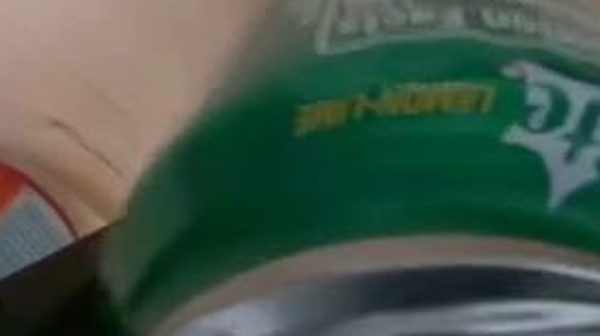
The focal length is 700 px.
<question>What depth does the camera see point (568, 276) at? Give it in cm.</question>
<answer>5.1 cm</answer>
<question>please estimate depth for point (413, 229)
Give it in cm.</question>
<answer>5.3 cm</answer>
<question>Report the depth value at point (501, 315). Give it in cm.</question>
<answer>5.3 cm</answer>
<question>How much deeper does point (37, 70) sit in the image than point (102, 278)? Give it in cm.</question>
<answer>9.4 cm</answer>
